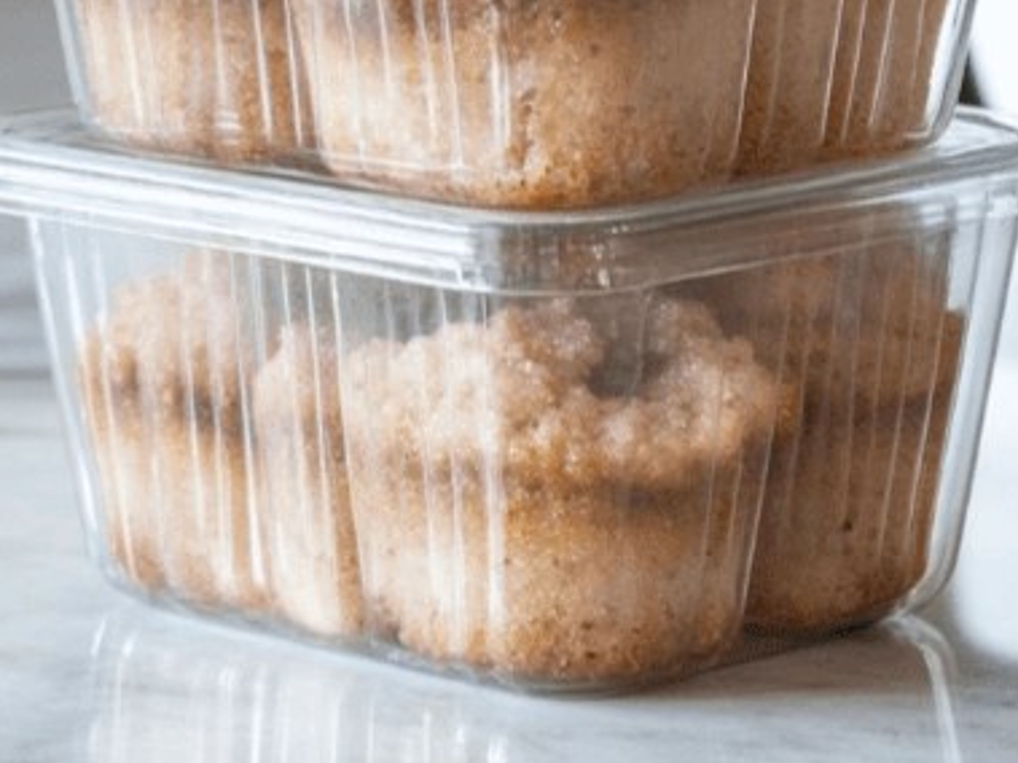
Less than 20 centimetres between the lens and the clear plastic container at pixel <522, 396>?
no
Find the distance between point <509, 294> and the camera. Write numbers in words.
fifty-two centimetres
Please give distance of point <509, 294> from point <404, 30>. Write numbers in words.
three centimetres
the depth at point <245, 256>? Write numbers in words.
fifty-five centimetres
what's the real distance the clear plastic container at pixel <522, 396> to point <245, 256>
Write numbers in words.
four centimetres
